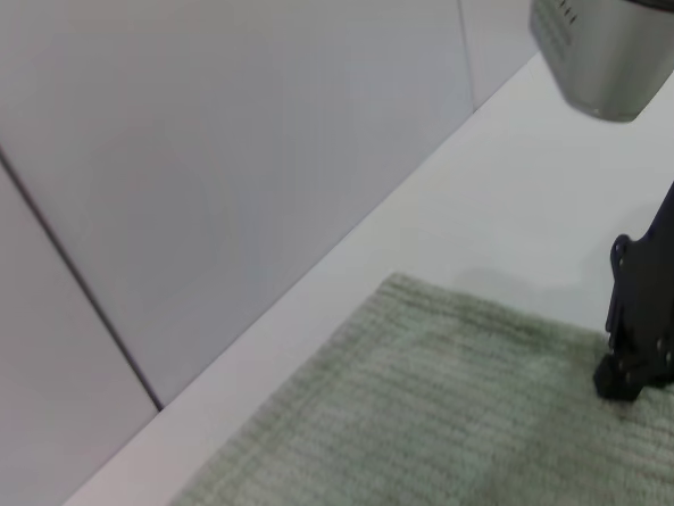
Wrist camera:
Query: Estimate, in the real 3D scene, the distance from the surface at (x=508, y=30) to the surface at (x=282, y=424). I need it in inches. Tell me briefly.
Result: roughly 17.3 in
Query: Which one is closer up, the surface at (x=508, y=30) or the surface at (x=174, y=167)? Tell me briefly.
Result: Should be the surface at (x=174, y=167).
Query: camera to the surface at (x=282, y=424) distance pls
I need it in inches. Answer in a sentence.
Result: It's about 15.7 in away.
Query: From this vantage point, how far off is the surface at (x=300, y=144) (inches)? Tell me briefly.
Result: Close to 19.0 in.
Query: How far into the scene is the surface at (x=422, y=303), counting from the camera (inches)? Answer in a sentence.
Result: It's roughly 17.8 in from the lens.
